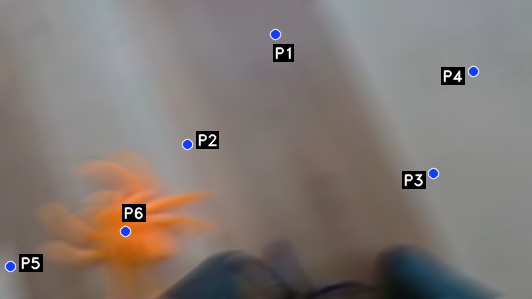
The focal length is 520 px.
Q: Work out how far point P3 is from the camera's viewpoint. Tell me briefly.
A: From the lens, point P3 is about 10.6cm away.
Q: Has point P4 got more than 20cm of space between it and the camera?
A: No.
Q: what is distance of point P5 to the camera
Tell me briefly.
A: In this image, the depth of point P5 is roughly 10.6cm.
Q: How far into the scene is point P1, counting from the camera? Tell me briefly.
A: Looking through the camera, point P1 is about 11.2cm away.
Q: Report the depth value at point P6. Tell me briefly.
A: Point P6 is at a depth of 10.6cm.
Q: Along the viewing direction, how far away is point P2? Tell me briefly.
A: From where the picture was taken, point P2 is about 10.9cm away.
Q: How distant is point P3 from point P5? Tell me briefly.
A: The real-world distance between point P5 and point P3 is approximately 9.0cm.
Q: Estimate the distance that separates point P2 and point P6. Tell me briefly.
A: Point P2 and point P6 are 2.2cm apart.
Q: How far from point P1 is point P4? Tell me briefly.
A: The actual distance between point P4 and point P1 is close to 4.2cm.
